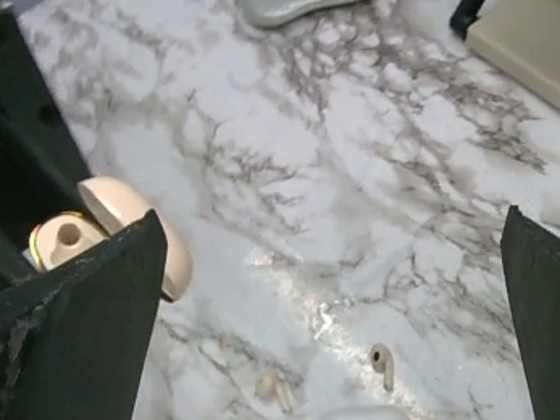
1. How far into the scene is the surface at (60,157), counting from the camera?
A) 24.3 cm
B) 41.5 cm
A
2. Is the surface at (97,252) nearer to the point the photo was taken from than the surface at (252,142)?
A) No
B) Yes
B
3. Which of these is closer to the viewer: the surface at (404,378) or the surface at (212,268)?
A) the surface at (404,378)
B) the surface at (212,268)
A
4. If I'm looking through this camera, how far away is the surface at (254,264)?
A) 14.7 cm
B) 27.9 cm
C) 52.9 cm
C
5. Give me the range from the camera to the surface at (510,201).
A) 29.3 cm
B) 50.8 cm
B
